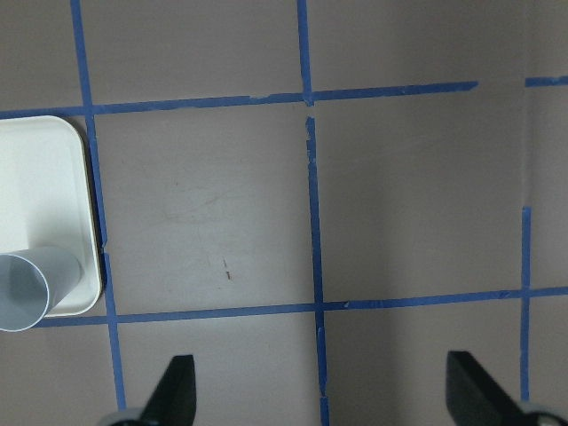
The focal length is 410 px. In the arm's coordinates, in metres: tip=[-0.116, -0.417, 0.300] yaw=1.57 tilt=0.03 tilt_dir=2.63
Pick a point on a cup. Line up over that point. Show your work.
Cup: at (27, 279)
Where the gripper would land: (295, 241)
Offset right in the picture ≈ -0.297 m
Offset up in the picture ≈ -0.032 m
Picture right, in the arm's axes = (cos(yaw), sin(yaw)) = (cos(1.57), sin(1.57)) = (0.001, 1.000)
Picture up, in the arm's axes = (-sin(yaw), cos(yaw)) = (-1.000, 0.001)
Move = offset right × picture right + offset up × picture up = -0.297 × (0.001, 1.000) + (-0.032) × (-1.000, 0.001) = (0.032, -0.297) m
New position = tip + move = (-0.116, -0.417) + (0.032, -0.297) = (-0.084, -0.714) m
Length of the move = √(0.032² + (-0.297)²) = 0.299 m
Lined up to begin with (within 0.02 m)? 0.299 ≥ 0.02, so no
